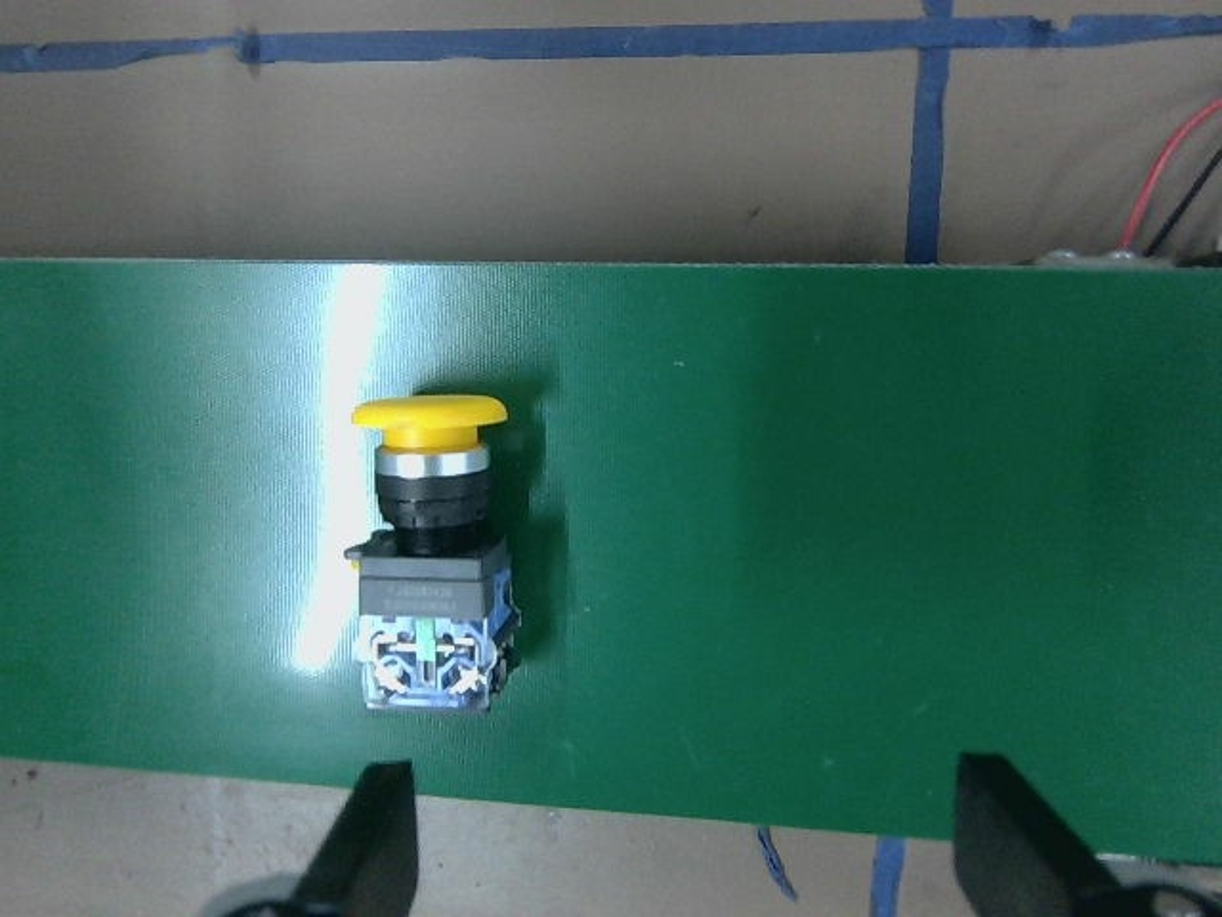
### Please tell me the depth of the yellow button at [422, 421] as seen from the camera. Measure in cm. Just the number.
22.4

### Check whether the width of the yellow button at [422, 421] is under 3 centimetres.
Yes

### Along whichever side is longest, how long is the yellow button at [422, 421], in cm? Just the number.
3.7

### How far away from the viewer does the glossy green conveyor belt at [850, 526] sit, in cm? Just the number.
23.5

